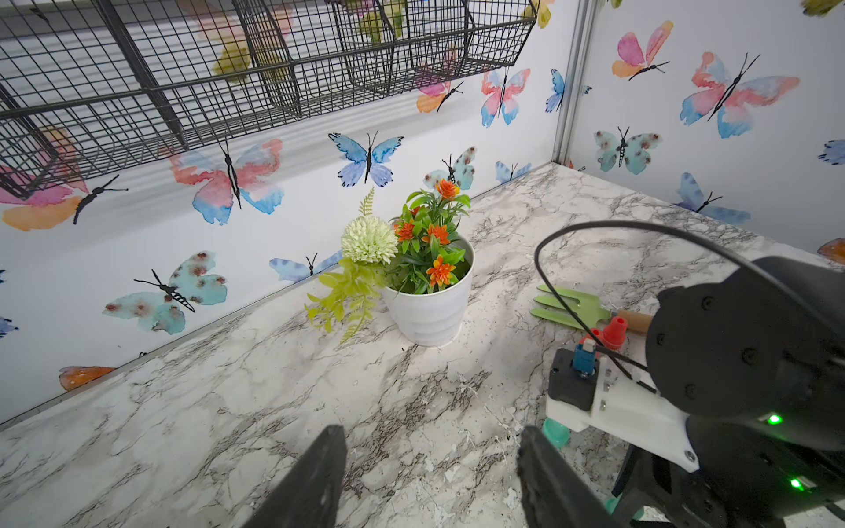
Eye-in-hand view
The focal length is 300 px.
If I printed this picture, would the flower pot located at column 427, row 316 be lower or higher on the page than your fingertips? higher
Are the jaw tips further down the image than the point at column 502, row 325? yes
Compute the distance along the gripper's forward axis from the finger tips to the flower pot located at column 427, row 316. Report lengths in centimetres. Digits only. 22.8
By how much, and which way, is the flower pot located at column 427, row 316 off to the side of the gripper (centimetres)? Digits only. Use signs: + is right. 0.1
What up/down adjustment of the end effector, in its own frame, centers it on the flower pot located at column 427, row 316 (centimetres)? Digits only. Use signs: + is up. -11.7
